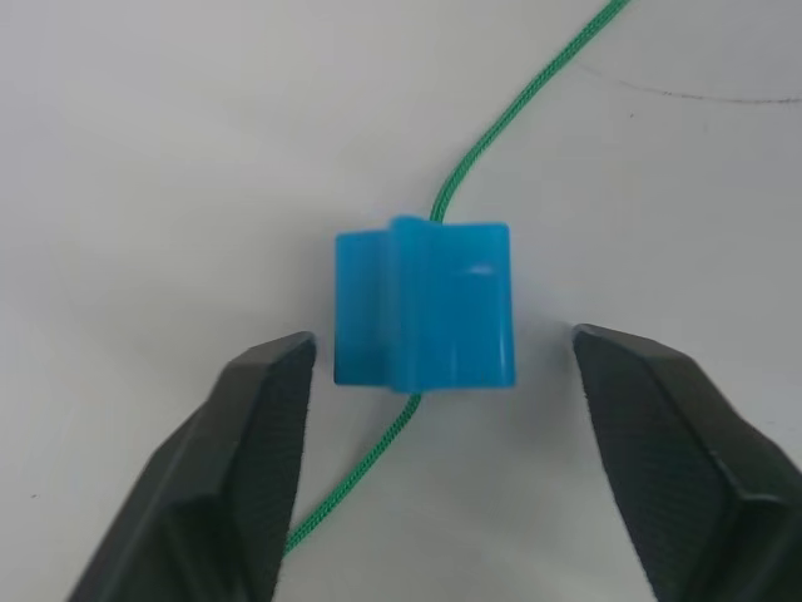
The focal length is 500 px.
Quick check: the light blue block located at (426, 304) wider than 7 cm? No
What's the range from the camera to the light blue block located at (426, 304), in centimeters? About 9.0 cm
